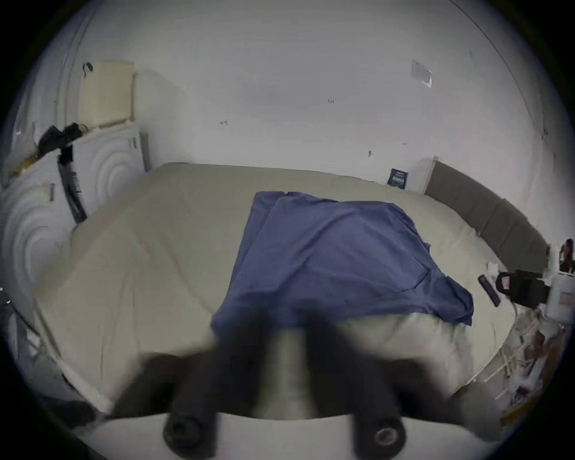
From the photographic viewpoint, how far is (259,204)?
52.6 centimetres

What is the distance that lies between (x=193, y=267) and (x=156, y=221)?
23.6 cm

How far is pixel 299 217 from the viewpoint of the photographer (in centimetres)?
47.4

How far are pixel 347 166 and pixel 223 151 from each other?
82.7cm

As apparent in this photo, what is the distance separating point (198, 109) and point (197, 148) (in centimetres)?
26.5

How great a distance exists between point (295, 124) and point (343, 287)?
37.92 inches

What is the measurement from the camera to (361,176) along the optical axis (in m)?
1.100

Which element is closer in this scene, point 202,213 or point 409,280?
point 409,280

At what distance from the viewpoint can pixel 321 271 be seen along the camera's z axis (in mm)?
323

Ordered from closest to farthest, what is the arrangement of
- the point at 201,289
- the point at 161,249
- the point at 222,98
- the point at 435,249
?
the point at 201,289 → the point at 161,249 → the point at 435,249 → the point at 222,98

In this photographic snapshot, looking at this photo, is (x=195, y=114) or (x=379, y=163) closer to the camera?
(x=195, y=114)

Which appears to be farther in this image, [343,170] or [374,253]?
[343,170]

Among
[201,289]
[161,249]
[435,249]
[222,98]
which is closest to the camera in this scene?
[201,289]

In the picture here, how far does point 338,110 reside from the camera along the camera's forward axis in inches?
33.30

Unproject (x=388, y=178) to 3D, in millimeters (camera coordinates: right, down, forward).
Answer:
(765, -399, 1110)

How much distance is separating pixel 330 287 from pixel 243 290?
0.506ft

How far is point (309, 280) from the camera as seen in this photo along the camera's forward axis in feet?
0.967

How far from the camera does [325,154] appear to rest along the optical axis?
100.9 centimetres

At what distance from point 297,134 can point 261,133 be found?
21.9 cm

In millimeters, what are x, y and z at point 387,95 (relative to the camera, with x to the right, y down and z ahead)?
(658, -891, 757)

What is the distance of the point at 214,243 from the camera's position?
0.367 meters

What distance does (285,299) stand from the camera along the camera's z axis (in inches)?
10.29

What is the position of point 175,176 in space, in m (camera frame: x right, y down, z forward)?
(-0.568, -0.275, 0.713)
